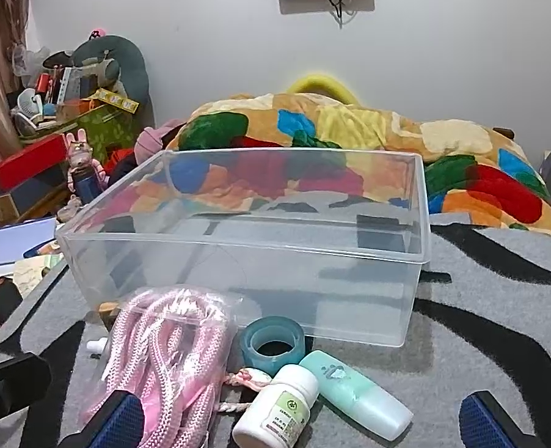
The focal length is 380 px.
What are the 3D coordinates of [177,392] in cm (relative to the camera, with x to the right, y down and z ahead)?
(-5.2, 8.5, 17.6)

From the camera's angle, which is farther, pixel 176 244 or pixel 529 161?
pixel 529 161

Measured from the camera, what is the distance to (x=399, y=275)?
18.9 centimetres

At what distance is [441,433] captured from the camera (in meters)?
0.16

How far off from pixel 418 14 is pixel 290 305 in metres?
1.64

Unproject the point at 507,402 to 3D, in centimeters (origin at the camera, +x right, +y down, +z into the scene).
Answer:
(13.0, 9.5, 16.4)

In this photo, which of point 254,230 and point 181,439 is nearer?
point 181,439

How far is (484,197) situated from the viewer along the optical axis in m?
0.60

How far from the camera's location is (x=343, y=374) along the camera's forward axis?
189 mm

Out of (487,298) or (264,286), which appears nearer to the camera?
(264,286)

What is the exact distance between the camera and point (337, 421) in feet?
0.58

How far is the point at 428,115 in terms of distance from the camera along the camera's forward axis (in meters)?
1.62

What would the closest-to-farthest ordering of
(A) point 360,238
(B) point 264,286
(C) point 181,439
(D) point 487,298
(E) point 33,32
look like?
(C) point 181,439 → (B) point 264,286 → (D) point 487,298 → (A) point 360,238 → (E) point 33,32

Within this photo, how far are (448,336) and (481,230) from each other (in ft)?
0.50

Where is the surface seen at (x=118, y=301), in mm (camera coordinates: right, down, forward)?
(-124, 56, 274)

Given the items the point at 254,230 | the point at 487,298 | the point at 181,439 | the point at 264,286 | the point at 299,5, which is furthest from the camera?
the point at 299,5

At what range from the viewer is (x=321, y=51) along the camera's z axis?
1.60 metres

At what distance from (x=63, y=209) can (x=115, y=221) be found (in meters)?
0.94

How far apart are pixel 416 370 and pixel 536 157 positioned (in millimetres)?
1854

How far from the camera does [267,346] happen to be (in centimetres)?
23.2

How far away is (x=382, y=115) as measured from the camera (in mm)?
892

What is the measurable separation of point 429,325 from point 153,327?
0.582ft

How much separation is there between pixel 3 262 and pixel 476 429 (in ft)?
3.24
